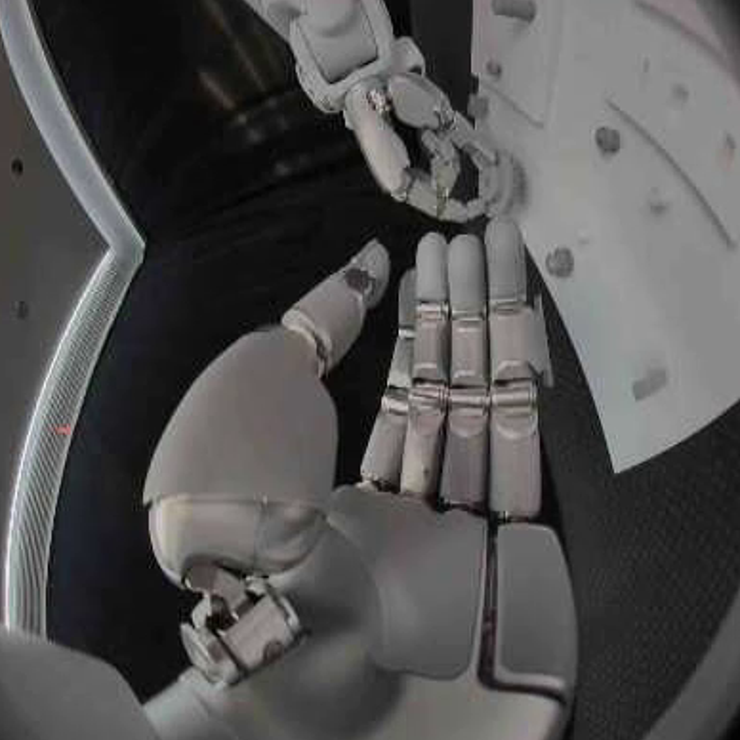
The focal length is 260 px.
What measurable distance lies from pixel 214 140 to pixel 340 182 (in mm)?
692

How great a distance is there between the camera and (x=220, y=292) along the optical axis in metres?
0.984

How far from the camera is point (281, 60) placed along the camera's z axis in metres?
0.771

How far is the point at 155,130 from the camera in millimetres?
790

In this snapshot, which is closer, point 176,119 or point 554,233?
point 554,233

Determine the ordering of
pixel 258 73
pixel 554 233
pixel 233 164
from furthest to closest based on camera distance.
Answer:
pixel 233 164
pixel 258 73
pixel 554 233

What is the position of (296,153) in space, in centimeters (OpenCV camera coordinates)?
(-36.8, -89.0, 113.0)

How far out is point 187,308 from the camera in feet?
3.189

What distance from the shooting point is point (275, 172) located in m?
1.181

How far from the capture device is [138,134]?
75.9 centimetres

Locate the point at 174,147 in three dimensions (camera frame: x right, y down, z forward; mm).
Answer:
(-989, -893, 898)

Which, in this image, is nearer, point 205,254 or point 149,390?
point 149,390

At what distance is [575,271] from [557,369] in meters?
0.093

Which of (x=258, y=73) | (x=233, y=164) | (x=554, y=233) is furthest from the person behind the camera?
(x=233, y=164)

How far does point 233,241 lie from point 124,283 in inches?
28.14

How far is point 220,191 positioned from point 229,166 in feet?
0.470

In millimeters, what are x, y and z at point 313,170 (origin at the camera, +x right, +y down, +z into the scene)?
(-293, -854, 1223)

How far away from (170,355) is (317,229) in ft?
2.512

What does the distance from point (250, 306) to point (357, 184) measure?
2.471 feet

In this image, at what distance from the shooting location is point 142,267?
116.9 centimetres

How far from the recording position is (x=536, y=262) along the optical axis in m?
0.247

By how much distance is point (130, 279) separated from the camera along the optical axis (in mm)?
1078

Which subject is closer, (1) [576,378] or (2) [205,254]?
(1) [576,378]
